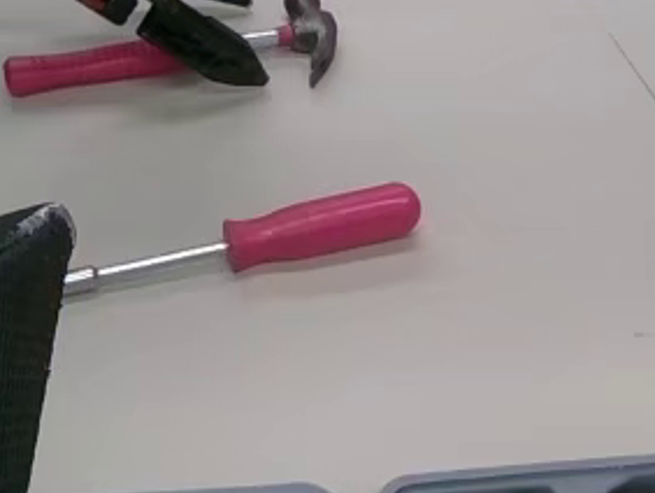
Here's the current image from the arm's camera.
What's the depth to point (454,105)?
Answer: approx. 47 cm
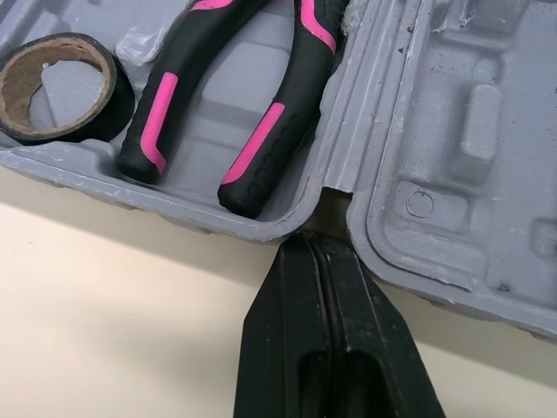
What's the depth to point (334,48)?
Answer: approx. 10 cm
